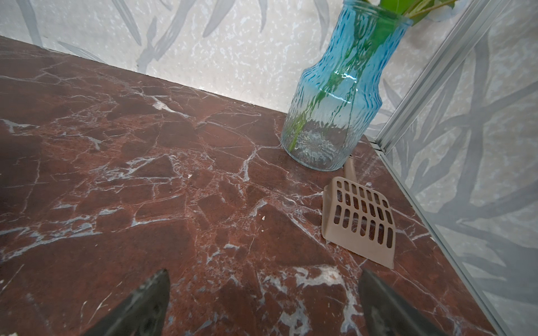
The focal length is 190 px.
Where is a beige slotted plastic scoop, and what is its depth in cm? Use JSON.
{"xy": [357, 222], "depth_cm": 22.7}
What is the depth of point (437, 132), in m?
0.388
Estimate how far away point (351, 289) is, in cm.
18.6
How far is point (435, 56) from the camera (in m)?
0.392
